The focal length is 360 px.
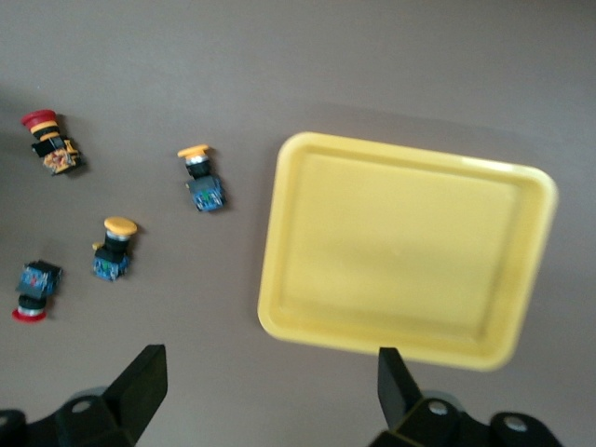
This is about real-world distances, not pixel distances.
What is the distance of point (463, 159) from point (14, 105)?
56.6cm

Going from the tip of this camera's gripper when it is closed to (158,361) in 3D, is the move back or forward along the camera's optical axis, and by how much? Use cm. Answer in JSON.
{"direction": "back", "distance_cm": 2.1}

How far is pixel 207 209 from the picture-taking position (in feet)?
1.555

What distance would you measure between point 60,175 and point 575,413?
0.778 metres

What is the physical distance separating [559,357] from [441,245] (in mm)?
231

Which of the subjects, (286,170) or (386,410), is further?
(286,170)

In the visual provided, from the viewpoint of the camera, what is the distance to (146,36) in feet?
1.432

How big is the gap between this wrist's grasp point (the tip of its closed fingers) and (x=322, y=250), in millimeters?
316

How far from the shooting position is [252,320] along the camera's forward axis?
50.0 cm

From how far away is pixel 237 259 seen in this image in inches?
19.07

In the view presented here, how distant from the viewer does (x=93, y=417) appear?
0.101 metres

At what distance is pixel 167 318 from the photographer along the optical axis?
0.506 m

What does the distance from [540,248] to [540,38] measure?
9.92 inches

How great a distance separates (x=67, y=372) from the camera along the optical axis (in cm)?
52.9

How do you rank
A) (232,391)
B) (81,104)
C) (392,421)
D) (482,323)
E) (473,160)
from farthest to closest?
(232,391) > (482,323) > (81,104) > (473,160) > (392,421)

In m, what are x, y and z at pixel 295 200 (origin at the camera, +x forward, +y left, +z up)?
(0.464, 0.006, 0.031)

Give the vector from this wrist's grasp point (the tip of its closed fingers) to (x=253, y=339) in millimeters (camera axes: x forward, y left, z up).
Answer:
(341, 55, -101)

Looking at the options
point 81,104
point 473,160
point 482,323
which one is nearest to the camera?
point 473,160

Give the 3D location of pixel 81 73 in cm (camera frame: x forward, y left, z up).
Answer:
(44.8, 27.5, 19.1)

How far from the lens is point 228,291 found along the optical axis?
49.4cm

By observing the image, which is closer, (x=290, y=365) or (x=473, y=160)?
(x=473, y=160)

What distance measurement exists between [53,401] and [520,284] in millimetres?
682

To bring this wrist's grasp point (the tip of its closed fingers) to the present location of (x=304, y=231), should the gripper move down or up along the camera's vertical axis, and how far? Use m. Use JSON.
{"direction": "up", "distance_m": 0.051}

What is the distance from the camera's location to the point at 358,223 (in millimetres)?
467

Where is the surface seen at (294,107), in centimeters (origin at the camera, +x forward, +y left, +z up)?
(44.4, 0.7, 14.5)

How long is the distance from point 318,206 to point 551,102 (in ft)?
1.006

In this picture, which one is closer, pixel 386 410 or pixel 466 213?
pixel 386 410
